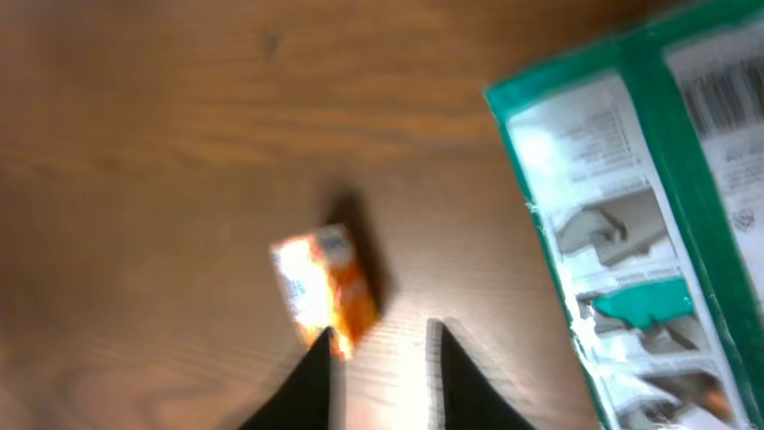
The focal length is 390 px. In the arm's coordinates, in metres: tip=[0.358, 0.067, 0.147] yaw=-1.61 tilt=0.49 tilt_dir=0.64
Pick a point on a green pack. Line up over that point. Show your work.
Green pack: at (629, 120)
Going straight down, the gripper lands at: (460, 255)
Gap right in the image ≈ 0.087 m
Gap up in the image ≈ 0.076 m
Image right, in the arm's axes = (cos(yaw), sin(yaw)) = (cos(-1.61), sin(-1.61)) = (-0.039, -0.999)
Image up, in the arm's axes = (-sin(yaw), cos(yaw)) = (0.999, -0.039)
Move = gap right * image right + gap up * image up = 0.087 * (-0.039, -0.999) + 0.076 * (0.999, -0.039) = (0.073, -0.090) m
New position = tip + move = (0.358, 0.067) + (0.073, -0.090) = (0.431, -0.023) m
Distance to move = sqrt(0.073^2 + (-0.090)^2) = 0.116 m
Already lined up (within 0.02 m)? 0.116 >= 0.02, so no
